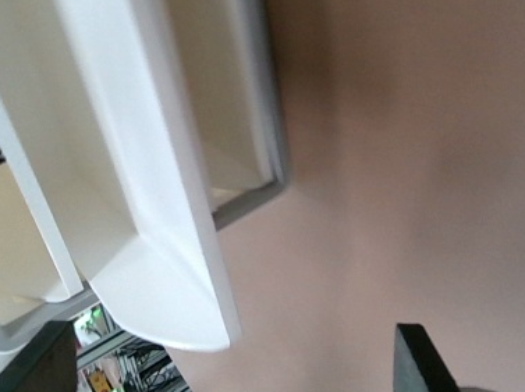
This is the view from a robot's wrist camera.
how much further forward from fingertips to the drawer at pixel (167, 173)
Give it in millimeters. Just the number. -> 178
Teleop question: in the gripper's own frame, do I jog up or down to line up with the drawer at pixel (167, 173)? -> up
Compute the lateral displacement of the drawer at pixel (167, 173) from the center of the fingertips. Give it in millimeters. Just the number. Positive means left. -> 53
